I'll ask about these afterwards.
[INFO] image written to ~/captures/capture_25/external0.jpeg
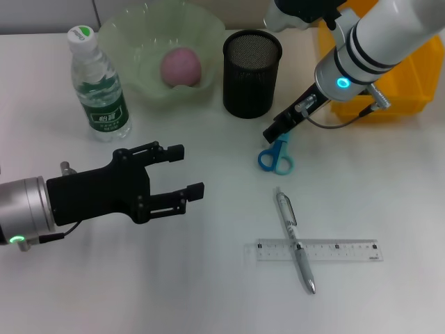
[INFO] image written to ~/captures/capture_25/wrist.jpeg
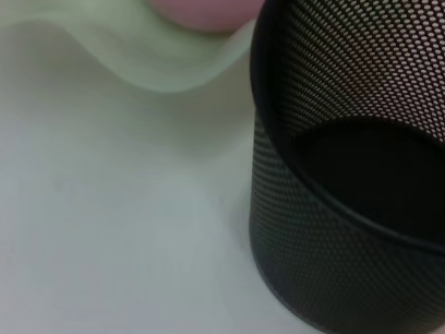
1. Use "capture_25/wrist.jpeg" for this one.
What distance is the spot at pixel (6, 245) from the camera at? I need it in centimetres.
The z-distance from the camera to the spot at pixel (6, 245) is 23 centimetres.
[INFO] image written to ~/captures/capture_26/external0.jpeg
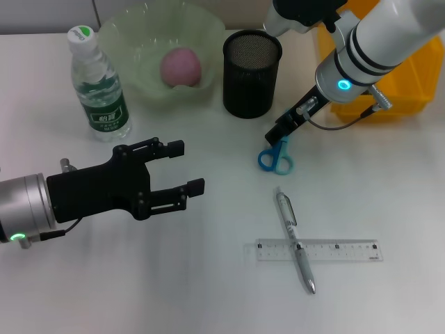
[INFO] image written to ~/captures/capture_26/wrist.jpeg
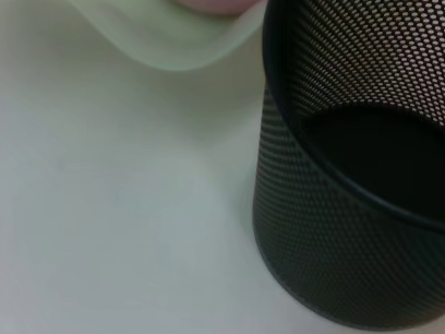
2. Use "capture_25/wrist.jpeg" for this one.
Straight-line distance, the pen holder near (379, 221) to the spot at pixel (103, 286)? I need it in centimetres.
The pen holder near (379, 221) and the spot at pixel (103, 286) sit about 13 centimetres from each other.
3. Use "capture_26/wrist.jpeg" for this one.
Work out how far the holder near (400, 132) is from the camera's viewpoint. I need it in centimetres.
Measured from the camera, the holder near (400, 132) is 23 centimetres away.
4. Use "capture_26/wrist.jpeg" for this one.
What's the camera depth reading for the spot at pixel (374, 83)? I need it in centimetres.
From the lens, the spot at pixel (374, 83) is about 22 centimetres away.
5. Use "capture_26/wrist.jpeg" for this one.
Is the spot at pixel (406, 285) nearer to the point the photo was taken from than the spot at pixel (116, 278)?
yes
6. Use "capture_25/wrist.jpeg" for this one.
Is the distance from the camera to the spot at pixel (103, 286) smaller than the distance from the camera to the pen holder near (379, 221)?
no
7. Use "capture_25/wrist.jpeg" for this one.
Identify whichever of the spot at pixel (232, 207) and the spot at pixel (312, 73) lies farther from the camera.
Of the spot at pixel (232, 207) and the spot at pixel (312, 73), the one with the larger depth is the spot at pixel (232, 207).
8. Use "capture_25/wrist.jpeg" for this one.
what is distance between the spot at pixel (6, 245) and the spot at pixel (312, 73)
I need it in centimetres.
Between the spot at pixel (6, 245) and the spot at pixel (312, 73), the distance is 12 centimetres.
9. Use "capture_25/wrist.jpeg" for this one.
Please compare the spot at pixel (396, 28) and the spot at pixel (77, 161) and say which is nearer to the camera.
Of the spot at pixel (77, 161) and the spot at pixel (396, 28), the one nearer the lens is the spot at pixel (396, 28).
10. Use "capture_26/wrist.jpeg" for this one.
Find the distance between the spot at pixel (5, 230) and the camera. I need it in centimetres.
Looking through the camera, the spot at pixel (5, 230) is about 23 centimetres away.
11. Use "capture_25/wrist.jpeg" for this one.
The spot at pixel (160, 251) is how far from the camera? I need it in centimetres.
The range from the camera to the spot at pixel (160, 251) is 23 centimetres.
